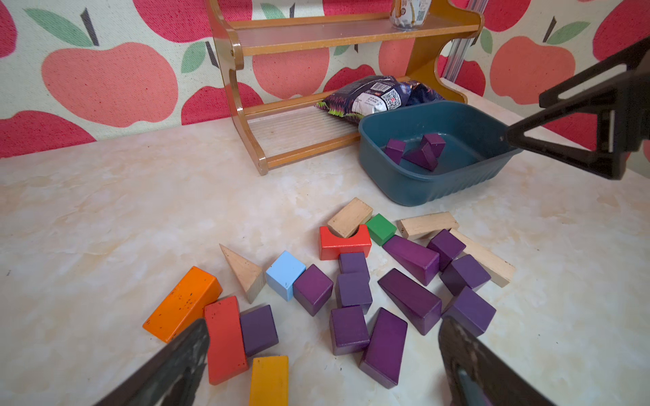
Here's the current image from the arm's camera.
I need the width of the purple brick at (380, 364).
Answer: ~2.9 centimetres.
Please report the distance between the lens and the red block at (335, 246).
Answer: ~25.5 centimetres.
How far apart are the red block at (335, 246) and the purple brick at (380, 364) in real space, point to point?
Answer: ~10.8 centimetres.
please estimate depth for the barcode at (380, 86)
Answer: ~42.6 centimetres.
